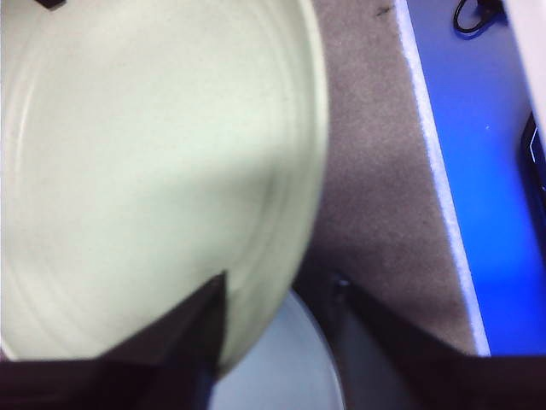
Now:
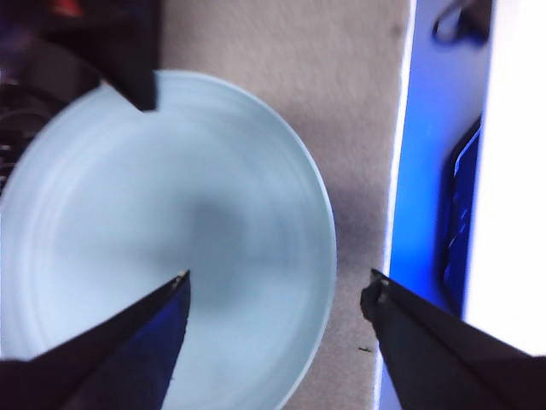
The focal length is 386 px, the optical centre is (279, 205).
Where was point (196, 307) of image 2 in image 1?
[233, 384]
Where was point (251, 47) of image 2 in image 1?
hidden
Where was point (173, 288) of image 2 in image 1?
on the gripper
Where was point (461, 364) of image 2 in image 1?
on the gripper
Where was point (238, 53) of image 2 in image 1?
hidden
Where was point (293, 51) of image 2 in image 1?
hidden
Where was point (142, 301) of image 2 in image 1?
on the gripper
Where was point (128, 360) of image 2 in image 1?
on the gripper
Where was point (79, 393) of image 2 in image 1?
on the gripper
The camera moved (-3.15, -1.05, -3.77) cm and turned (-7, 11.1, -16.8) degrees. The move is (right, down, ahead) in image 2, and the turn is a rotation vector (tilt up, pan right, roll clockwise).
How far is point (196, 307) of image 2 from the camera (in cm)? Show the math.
Match in image 1: (233, 384)
Lens distortion: small
With the camera's turn undone = (233, 384) rotated by (7, -11.1, 16.8) degrees = (115, 306)
Disparity in x = 115 - 196 = -81 px
Pixels from centre = 115 - 279 = -164 px
Depth = (focal length × move right - pixels from centre × move ahead) / disparity = (386 × (-3.15) - (-164) × (-3.77)) / (-81) = (-1215.9 - 618.28) / (-81) = -1834.18 / (-81) = 22.6 cm
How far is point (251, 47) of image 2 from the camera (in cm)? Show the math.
Match in image 1: hidden, so can't triangulate
Estimated depth ≈ 31.2 cm
